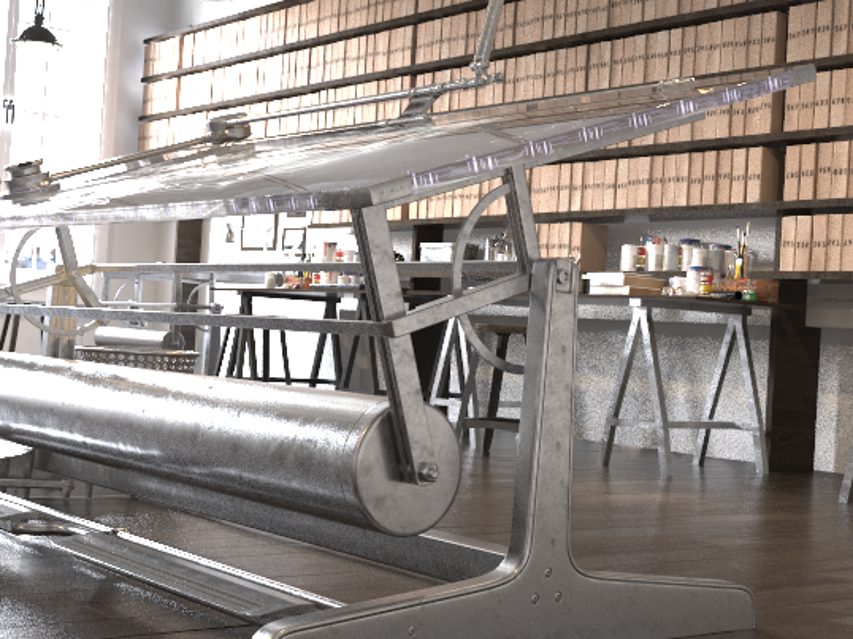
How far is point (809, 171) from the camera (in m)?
5.45
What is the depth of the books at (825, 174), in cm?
542.3
